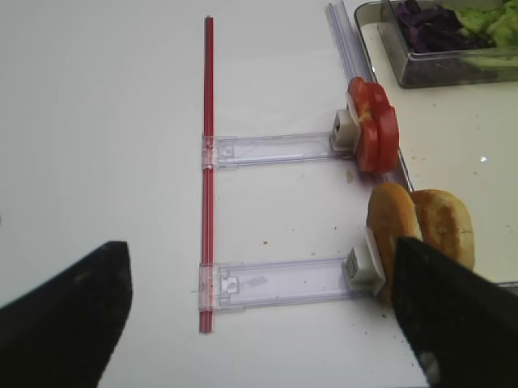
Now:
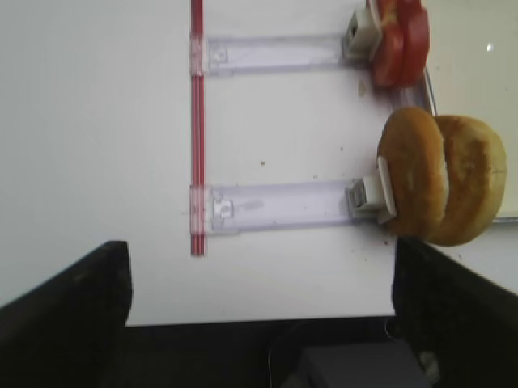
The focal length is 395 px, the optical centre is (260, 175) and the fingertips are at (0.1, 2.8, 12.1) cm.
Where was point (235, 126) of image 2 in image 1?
[241, 210]
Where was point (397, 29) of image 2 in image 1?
[372, 123]
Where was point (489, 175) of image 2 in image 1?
[458, 235]
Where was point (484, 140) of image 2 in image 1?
[450, 206]
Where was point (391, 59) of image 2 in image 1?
[368, 147]
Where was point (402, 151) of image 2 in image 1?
[383, 220]
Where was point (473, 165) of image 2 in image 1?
[445, 228]
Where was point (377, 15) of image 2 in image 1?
[355, 114]
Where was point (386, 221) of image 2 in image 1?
[380, 290]
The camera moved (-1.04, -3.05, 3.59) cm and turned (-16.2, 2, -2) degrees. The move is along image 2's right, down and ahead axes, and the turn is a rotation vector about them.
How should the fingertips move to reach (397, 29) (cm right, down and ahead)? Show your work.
Same point in image 1: (372, 123)
Lens distortion: small
Without the rotation = (372, 123) rotated by (16.2, -2, 2) degrees = (369, 7)
Disparity in x = 369 − 397 = -28 px
Pixels from centre = 369 − 260 = 109 px
Depth = (focal length × move right − pixels from centre × move ahead) ÷ disparity = (395 × (-1.04) − 109 × 3.59) ÷ (-28) = (-410.8 − 391.31) ÷ (-28) = -802.11 ÷ (-28) = 28.6 cm
Right of the camera = (x − centre x) × depth ÷ focal length = (397 − 260) × 28.6 ÷ 395 = 9.9 cm
Down from the camera = (y − centre y) × depth ÷ focal length = (29 − 175) × 28.6 ÷ 395 = -10.6 cm
Offset = (right, down, depth) − fingertips = (9.9, -10.6, 28.6) − (0.1, 2.8, 12.1) = (9.8, -13.4, 16.5) cm
Between the fingers? no
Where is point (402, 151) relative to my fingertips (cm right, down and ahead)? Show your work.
Same point in image 1: (383, 220)
Lens distortion: small
Without the rotation = (383, 220) rotated by (16.2, -2, 2) degrees = (369, 112)
Disparity in y = 112 − 151 = -39 px
Pixels from centre = 112 − 175 = -63 px
Depth = (focal length × move down − pixels from centre × move ahead) ÷ disparity = (395 × (-3.05) − (-63) × 3.59) ÷ (-39) = (-1204.75 − (-226.17)) ÷ (-39) = -978.58 ÷ (-39) = 25.1 cm
Right of the camera = (x − centre x) × depth ÷ focal length = (402 − 260) × 25.1 ÷ 395 = 9.0 cm
Down from the camera = (y − centre y) × depth ÷ focal length = (151 − 175) × 25.1 ÷ 395 = -1.5 cm
Offset = (right, down, depth) − fingertips = (9.0, -1.5, 25.1) − (0.1, 2.8, 12.1) = (8.9, -4.3, 13.0) cm
Between the fingers? no
